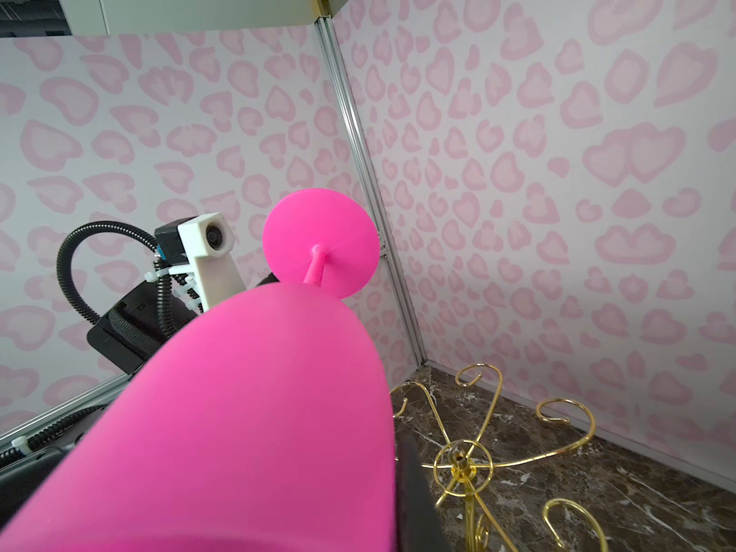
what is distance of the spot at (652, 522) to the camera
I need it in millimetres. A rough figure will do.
438

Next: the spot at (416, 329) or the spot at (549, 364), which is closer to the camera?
spot at (549, 364)

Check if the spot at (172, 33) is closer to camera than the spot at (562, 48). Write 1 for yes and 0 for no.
0

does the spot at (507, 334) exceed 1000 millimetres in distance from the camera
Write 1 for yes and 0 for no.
0

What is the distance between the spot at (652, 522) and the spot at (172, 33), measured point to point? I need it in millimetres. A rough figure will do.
1174

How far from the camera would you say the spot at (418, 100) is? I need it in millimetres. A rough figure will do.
681

